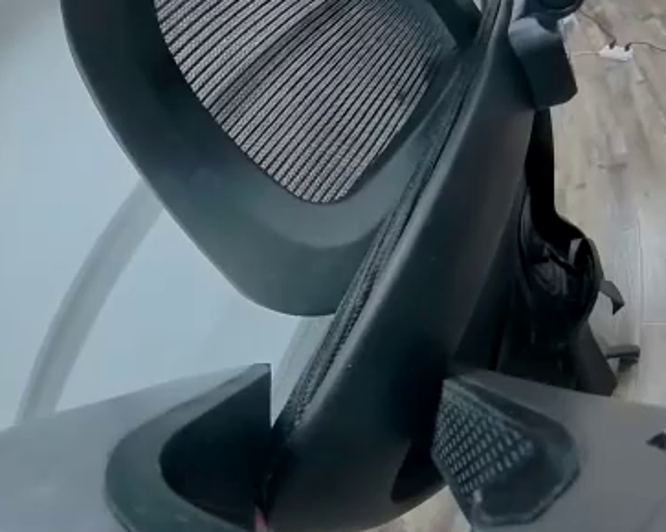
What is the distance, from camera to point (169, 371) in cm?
125.2

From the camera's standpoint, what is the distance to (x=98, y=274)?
1.057m

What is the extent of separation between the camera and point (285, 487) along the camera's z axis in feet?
0.253

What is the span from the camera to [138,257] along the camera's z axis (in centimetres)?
113.6

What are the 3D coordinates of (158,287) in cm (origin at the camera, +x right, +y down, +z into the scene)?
(-81.2, 11.3, 119.0)

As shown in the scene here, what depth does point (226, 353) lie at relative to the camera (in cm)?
136.6

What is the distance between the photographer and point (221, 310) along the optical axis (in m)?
1.338

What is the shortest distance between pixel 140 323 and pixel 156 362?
208 mm

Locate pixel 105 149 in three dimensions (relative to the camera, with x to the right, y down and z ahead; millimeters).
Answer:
(-1049, -501, 998)

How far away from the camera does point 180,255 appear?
1.226 meters

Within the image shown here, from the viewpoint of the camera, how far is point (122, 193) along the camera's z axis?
105.4cm

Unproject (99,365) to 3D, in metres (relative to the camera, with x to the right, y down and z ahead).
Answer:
(-1.109, 0.506, 1.096)

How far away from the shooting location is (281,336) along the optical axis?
1.393 metres

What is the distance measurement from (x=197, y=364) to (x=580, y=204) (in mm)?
1889
